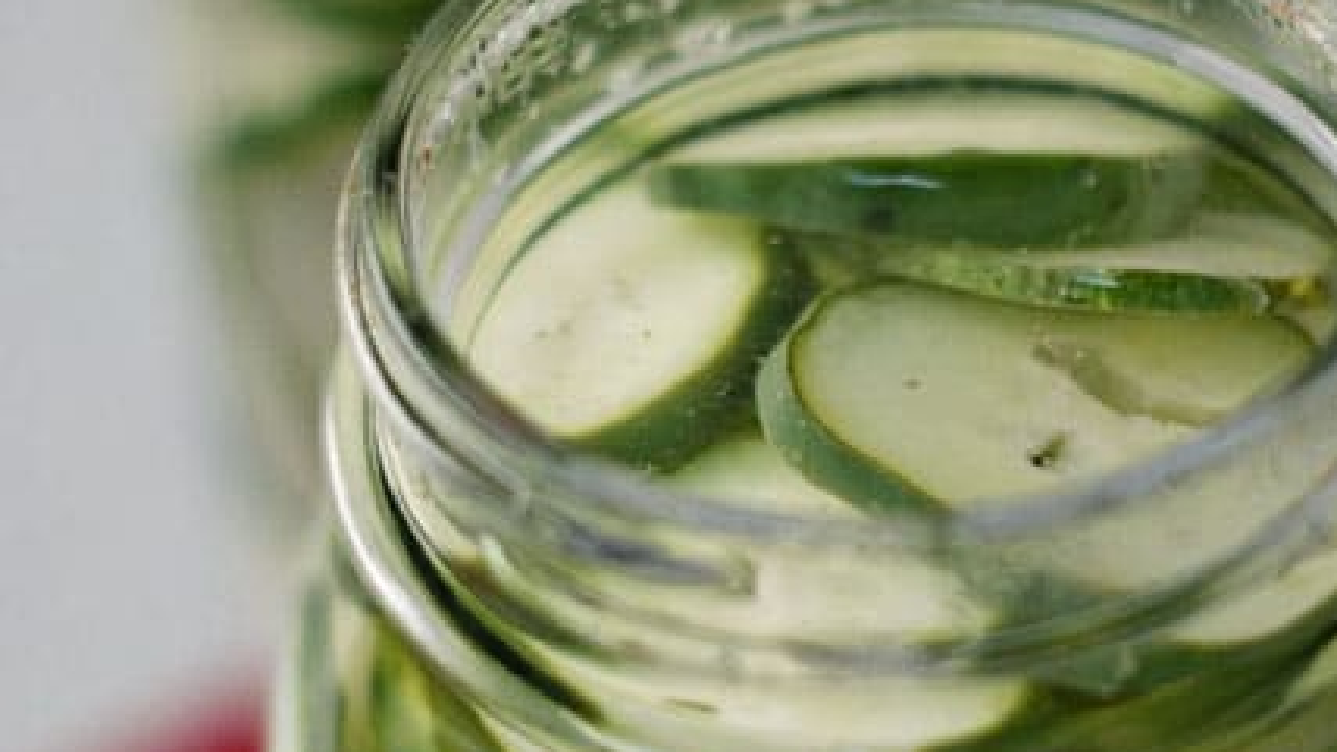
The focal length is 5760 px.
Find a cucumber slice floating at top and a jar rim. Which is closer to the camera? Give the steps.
Cucumber slice floating at top: at (950, 192), depth ≈ 42.1 cm
Jar rim: at (652, 506), depth ≈ 35.9 cm
Depths: 35.9 < 42.1
Closer to the camera: jar rim
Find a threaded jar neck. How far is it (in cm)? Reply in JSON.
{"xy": [868, 20], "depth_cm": 42.7}
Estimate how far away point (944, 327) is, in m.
0.40
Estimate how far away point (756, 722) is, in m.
0.37
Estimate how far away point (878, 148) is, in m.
0.42
